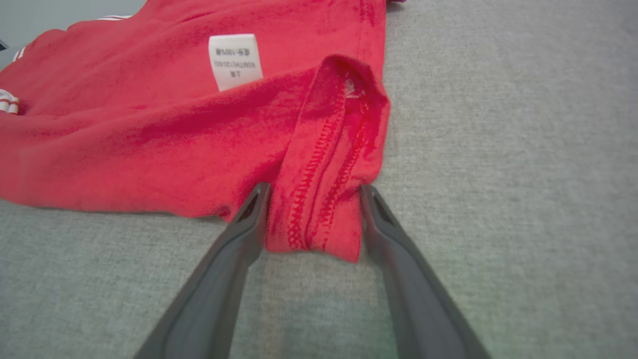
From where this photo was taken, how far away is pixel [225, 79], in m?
about 0.115 m
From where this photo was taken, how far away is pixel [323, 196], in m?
about 0.097 m
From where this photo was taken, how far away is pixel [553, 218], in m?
about 0.088 m
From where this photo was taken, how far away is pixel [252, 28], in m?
about 0.171 m
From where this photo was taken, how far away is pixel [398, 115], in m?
about 0.122 m
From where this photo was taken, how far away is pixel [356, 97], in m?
about 0.115 m
